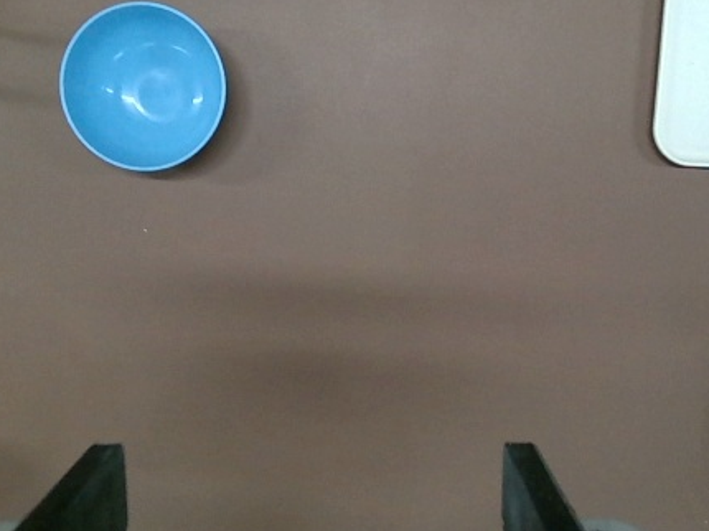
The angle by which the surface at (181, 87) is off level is 10°.
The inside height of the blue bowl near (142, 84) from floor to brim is 3.6 cm.
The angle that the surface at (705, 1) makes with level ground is 0°.
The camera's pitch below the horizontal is 80°.
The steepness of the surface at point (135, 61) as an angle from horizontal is 22°.
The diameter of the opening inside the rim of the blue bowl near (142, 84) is 12.4 cm.
